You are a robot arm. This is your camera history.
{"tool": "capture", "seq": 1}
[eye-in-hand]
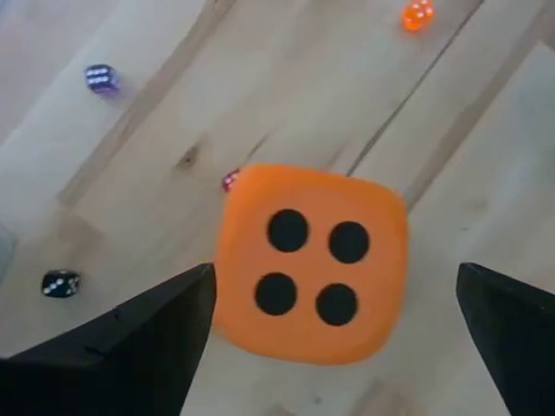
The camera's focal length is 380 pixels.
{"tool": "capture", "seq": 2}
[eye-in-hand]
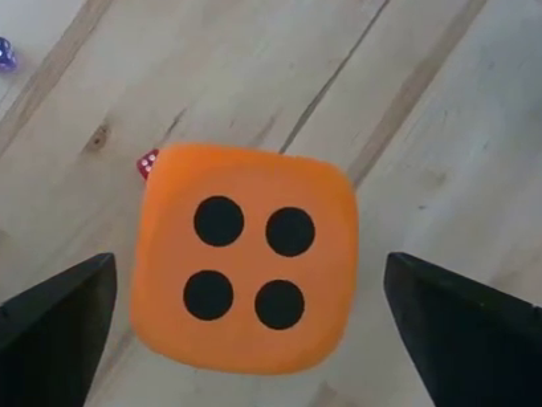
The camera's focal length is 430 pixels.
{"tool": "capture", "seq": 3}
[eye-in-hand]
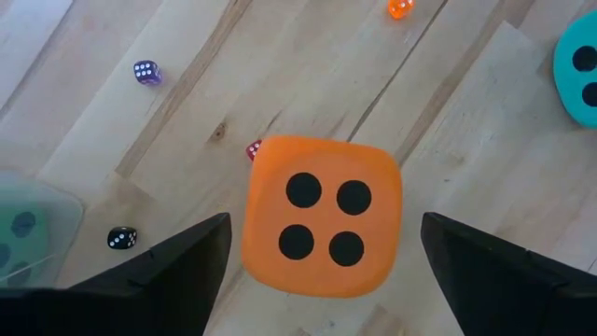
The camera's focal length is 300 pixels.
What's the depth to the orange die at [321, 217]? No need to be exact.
6 inches

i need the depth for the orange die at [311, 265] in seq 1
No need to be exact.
6 inches

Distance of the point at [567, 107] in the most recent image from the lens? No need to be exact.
9 inches

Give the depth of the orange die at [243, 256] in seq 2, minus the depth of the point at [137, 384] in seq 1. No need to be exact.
3 inches

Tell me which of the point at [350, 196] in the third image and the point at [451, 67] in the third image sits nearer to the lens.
The point at [350, 196] in the third image

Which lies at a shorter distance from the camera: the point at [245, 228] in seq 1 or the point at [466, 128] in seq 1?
The point at [245, 228] in seq 1

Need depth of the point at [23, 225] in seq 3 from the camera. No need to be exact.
7 inches

